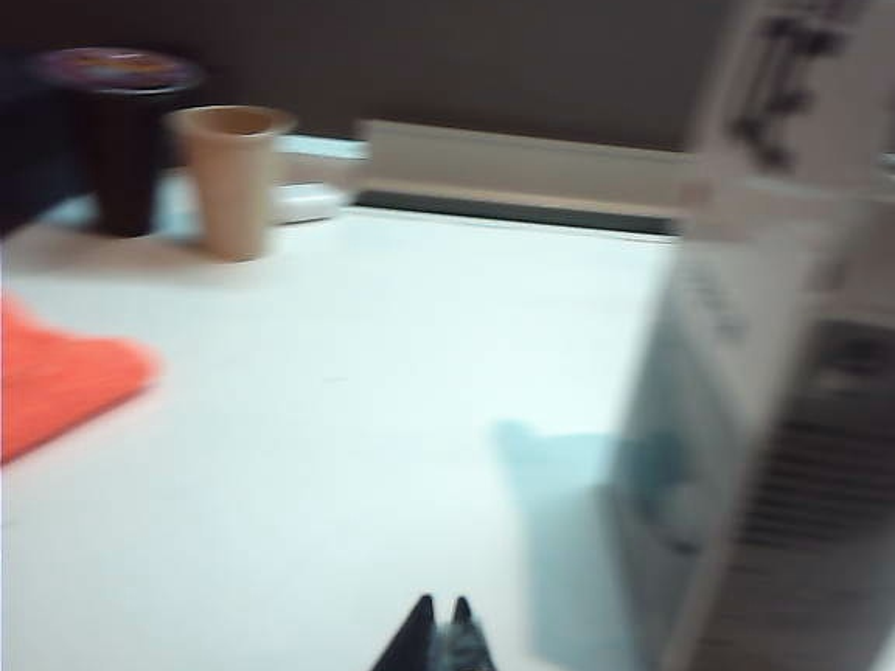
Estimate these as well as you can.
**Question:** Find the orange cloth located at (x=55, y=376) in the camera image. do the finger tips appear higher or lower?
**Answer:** lower

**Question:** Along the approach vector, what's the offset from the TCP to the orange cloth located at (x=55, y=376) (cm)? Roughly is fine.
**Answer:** 23 centimetres

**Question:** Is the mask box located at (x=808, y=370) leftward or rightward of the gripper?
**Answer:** right

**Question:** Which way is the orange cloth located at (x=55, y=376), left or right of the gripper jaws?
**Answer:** left

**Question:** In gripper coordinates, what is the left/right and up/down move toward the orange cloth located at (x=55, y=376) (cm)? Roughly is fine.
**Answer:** left by 22 centimetres and down by 11 centimetres

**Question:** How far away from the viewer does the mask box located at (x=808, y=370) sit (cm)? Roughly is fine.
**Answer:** 17 centimetres

